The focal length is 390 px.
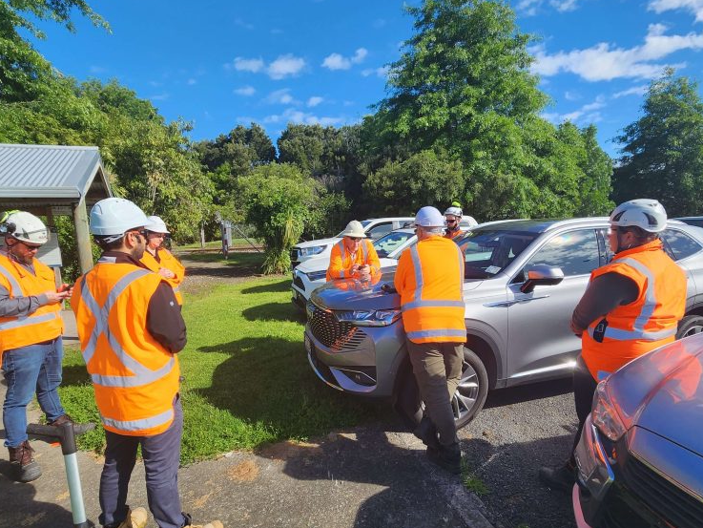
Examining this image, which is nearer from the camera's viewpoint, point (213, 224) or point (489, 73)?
point (489, 73)

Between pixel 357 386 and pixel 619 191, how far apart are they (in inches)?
1449

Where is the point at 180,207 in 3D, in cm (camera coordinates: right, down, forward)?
(-691, -226, 1619)

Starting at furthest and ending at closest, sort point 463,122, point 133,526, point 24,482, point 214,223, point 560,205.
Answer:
1. point 214,223
2. point 560,205
3. point 463,122
4. point 24,482
5. point 133,526

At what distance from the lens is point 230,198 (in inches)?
990

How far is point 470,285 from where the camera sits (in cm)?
344

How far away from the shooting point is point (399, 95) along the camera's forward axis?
2165 cm

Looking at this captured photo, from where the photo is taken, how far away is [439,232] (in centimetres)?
297

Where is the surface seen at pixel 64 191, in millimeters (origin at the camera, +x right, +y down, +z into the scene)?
(-4094, -1025, 5749)

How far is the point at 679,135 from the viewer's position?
1105 inches

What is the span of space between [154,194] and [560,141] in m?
22.9

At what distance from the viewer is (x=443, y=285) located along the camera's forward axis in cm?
277

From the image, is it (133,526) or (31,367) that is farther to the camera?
(31,367)

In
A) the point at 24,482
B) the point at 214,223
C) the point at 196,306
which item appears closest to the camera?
the point at 24,482

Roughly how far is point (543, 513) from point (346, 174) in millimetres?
28687

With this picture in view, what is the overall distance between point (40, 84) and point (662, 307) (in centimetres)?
1745

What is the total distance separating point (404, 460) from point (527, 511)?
0.91 m

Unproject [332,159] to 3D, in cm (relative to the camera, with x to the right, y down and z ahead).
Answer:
(-207, -1151, 4427)

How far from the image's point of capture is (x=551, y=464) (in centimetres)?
292

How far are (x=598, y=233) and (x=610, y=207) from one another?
2996cm

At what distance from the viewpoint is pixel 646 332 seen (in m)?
2.27

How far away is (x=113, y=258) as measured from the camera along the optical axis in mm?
1975

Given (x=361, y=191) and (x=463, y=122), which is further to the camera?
(x=361, y=191)
